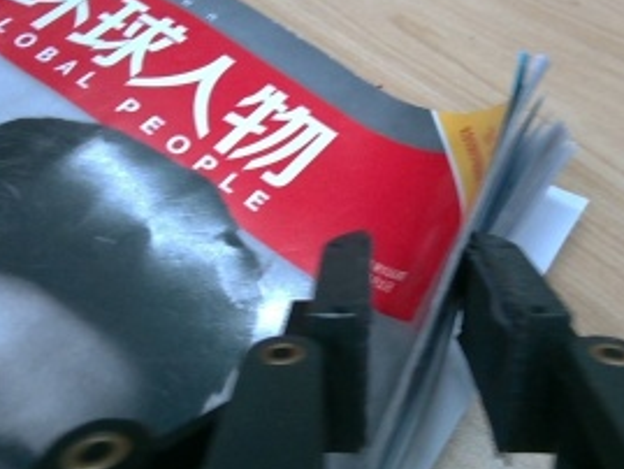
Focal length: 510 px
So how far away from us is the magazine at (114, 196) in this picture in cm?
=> Somewhere near 14.0 cm.
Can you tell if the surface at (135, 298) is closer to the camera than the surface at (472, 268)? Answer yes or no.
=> no
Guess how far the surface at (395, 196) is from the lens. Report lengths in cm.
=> Somewhere near 13.9 cm.
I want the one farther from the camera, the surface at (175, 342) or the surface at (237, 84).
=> The surface at (237, 84) is further.
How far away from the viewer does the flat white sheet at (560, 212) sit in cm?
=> Close to 13.9 cm.
